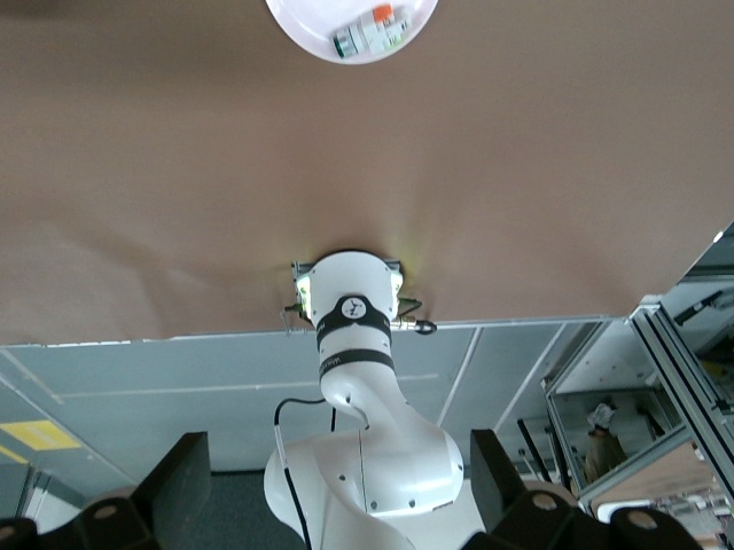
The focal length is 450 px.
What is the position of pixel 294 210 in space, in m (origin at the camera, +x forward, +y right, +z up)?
(0.674, -0.114, 0.101)

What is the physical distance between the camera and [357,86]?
53.6 centimetres

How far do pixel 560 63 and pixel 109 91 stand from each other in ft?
1.765

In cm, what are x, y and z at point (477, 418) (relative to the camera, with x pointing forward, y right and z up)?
(326.2, 79.8, -104.8)

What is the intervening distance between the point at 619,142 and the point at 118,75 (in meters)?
0.658

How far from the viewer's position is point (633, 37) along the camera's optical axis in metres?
0.519

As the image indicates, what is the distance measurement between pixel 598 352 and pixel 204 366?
215.6cm

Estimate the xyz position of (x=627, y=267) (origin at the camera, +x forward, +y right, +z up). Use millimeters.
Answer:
(852, 500, 18)

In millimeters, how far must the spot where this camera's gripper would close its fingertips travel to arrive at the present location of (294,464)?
415

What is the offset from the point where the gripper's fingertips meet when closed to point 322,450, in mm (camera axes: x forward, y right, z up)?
(380, -46, -154)

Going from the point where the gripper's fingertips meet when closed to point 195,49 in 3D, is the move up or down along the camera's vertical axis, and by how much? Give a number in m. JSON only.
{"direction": "up", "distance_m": 0.311}

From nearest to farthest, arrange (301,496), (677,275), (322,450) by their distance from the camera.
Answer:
1. (301,496)
2. (322,450)
3. (677,275)

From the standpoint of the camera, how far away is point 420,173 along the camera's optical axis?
0.642 metres

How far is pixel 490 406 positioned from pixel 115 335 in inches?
107.29

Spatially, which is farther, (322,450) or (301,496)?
(322,450)

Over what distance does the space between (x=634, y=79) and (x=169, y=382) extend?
2.584 meters

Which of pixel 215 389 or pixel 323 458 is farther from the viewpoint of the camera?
pixel 215 389

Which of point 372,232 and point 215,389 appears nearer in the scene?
point 372,232

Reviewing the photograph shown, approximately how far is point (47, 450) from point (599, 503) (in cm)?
354.0

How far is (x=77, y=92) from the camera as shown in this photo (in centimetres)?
51.0

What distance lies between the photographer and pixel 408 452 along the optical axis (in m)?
0.537

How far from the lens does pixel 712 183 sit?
0.705 meters

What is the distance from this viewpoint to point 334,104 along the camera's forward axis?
21.70 inches

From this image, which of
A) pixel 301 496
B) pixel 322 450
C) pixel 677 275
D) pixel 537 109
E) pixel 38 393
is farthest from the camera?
pixel 38 393

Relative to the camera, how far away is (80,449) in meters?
3.117

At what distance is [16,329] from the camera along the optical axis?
830 mm

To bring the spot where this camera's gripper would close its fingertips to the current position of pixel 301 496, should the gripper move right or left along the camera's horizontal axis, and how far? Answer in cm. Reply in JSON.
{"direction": "left", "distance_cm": 6.7}
